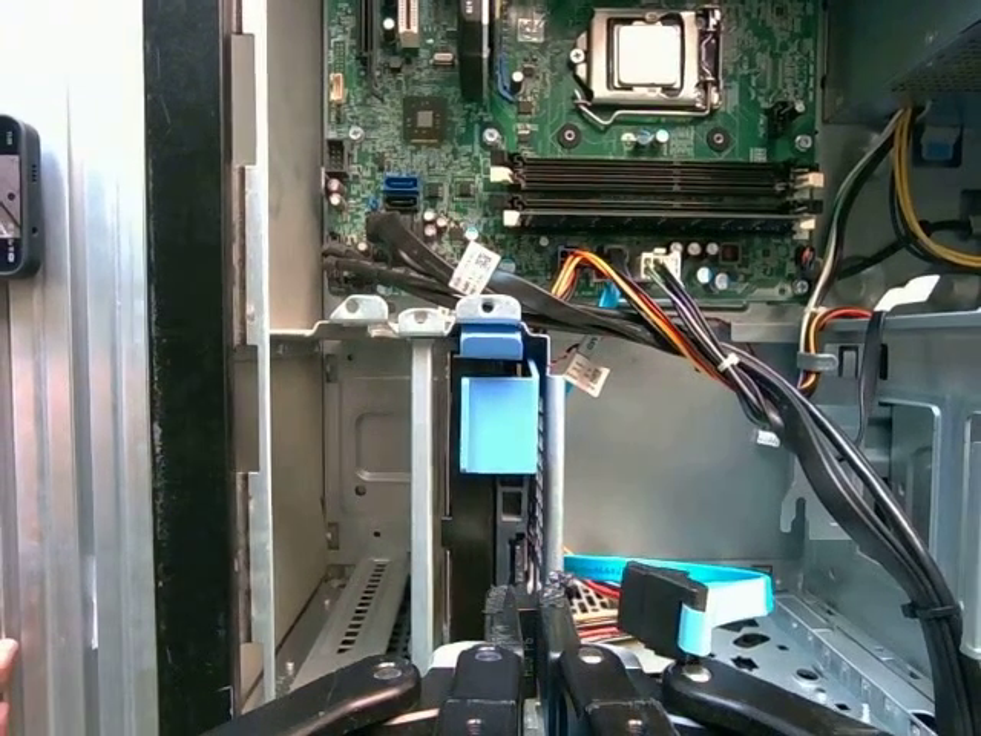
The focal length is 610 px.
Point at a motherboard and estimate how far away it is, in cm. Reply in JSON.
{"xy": [641, 134], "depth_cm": 29.6}
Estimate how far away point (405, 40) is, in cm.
28.6
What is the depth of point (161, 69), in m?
0.140
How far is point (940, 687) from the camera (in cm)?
19.3
